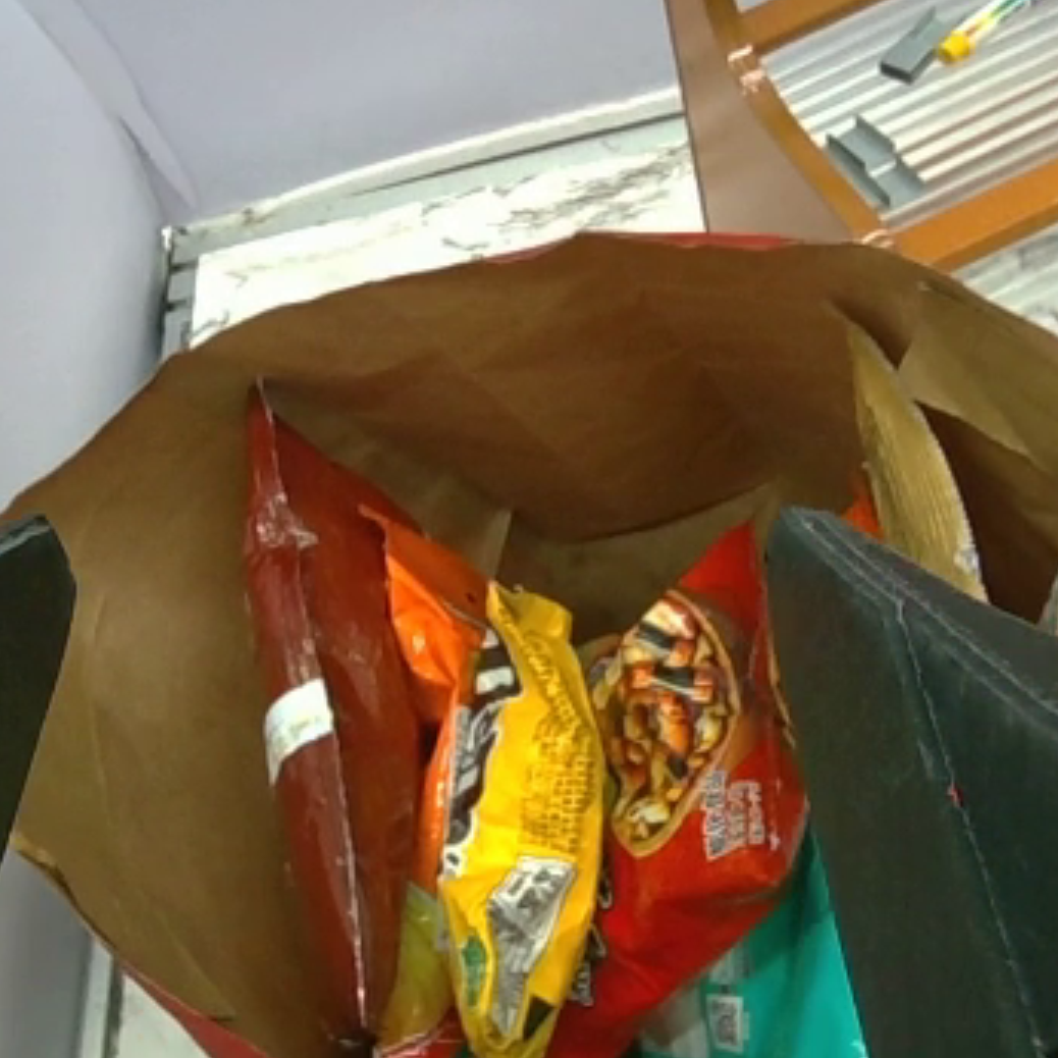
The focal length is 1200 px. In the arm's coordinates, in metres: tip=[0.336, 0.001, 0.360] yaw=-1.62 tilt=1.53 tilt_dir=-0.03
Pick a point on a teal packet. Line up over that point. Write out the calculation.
Teal packet: pixel (762, 1032)
Going straight down, the gripper lands at: (625, 874)
Offset right in the image ≈ 0.023 m
Offset up in the image ≈ -0.029 m
Image right, in the arm's axes = (cos(yaw), sin(yaw)) = (cos(-1.62), sin(-1.62)) = (-0.049, -0.999)
Image up, in the arm's axes = (-sin(yaw), cos(yaw)) = (0.999, -0.049)
Move = offset right × image right + offset up × image up = 0.023 × (-0.049, -0.999) + (-0.029) × (0.999, -0.049) = (-0.030, -0.022) m
New position = tip + move = (0.336, 0.001) + (-0.030, -0.022) = (0.306, -0.021) m
Distance to move = √((-0.030)² + (-0.022)²) = 0.037 m
Lined up to begin with (within 0.02 m)? 0.037 ≥ 0.02, so no
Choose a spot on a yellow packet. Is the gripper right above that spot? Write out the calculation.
Yellow packet: pixel (527, 793)
Going straight down, the gripper lands at: (625, 874)
Offset right in the image ≈ -0.021 m
Offset up in the image ≈ 0.018 m
Image right, in the arm's axes = (cos(yaw), sin(yaw)) = (cos(-1.62), sin(-1.62)) = (-0.049, -0.999)
Image up, in the arm's axes = (-sin(yaw), cos(yaw)) = (0.999, -0.049)
Move = offset right × image right + offset up × image up = -0.021 × (-0.049, -0.999) + 0.018 × (0.999, -0.049) = (0.019, 0.020) m
New position = tip + move = (0.336, 0.001) + (0.019, 0.020) = (0.355, 0.021) m
Distance to move = √(0.019² + 0.020²) = 0.028 m
Lined up (within 0.02 m)? 0.028 ≥ 0.02, so no
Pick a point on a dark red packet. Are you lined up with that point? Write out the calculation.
Dark red packet: pixel (344, 741)
Going straight down, the gripper lands at: (625, 874)
Offset right in the image ≈ -0.065 m
Offset up in the image ≈ 0.033 m
Image right, in the arm's axes = (cos(yaw), sin(yaw)) = (cos(-1.62), sin(-1.62)) = (-0.049, -0.999)
Image up, in the arm's axes = (-sin(yaw), cos(yaw)) = (0.999, -0.049)
Move = offset right × image right + offset up × image up = -0.065 × (-0.049, -0.999) + 0.033 × (0.999, -0.049) = (0.036, 0.063) m
New position = tip + move = (0.336, 0.001) + (0.036, 0.063) = (0.372, 0.064) m
Distance to move = √(0.036² + 0.063²) = 0.073 m
Lined up (within 0.02 m)? 0.073 ≥ 0.02, so no
